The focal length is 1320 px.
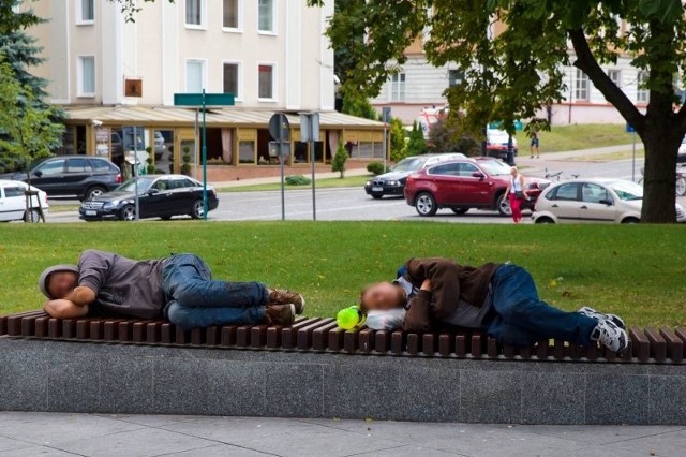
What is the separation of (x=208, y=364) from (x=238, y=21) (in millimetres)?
55501

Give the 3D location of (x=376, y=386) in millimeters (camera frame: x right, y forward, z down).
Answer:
(202, 7859, 944)

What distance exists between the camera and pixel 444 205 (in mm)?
39188

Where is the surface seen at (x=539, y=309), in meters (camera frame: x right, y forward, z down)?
(1.12, 7.50, 0.46)

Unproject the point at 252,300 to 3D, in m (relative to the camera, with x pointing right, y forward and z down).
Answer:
(-0.56, 8.14, 0.45)

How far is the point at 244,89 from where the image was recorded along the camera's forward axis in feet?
206

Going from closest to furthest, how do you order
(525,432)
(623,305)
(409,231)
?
(525,432) → (623,305) → (409,231)

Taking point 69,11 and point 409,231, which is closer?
point 409,231

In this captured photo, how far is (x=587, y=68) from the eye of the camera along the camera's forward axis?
23.3 metres

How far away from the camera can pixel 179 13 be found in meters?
58.9

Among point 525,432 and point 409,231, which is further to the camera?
point 409,231

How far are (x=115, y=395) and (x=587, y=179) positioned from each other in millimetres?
24734

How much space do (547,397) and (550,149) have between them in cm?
6465

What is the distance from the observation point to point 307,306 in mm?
11133

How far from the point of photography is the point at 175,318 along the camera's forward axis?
26.5 feet

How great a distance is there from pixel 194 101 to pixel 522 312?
2612 cm

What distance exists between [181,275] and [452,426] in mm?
1908

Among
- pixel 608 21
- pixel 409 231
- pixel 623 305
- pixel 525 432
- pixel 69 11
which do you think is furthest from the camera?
pixel 69 11

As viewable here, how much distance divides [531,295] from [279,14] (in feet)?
189

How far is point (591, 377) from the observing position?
762 cm

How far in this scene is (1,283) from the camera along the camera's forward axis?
12992 millimetres

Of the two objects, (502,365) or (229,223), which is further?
(229,223)

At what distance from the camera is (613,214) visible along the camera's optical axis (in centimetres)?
3078
